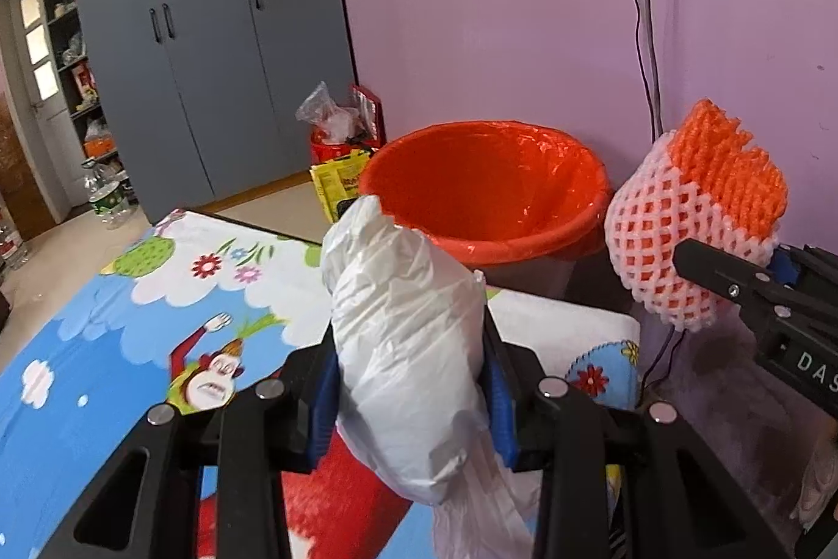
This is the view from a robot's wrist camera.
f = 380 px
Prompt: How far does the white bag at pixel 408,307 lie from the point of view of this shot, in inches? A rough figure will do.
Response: 3 in.

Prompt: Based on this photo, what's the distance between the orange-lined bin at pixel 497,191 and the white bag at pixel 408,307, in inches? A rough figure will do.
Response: 18 in.

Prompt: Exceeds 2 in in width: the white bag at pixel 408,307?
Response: No.

